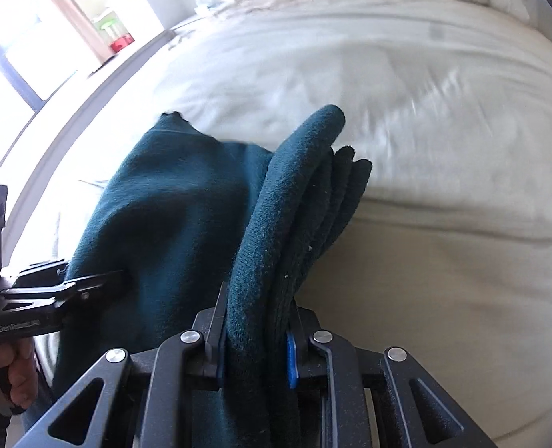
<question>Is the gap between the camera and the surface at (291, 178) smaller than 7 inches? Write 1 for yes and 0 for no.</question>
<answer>1</answer>
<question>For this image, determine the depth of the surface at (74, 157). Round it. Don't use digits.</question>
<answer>Nineteen inches</answer>
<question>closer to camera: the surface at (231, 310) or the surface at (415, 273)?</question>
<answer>The surface at (231, 310)</answer>
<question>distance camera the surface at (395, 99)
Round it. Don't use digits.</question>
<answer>Twelve inches</answer>
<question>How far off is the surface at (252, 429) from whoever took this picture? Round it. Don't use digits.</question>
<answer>Three inches</answer>
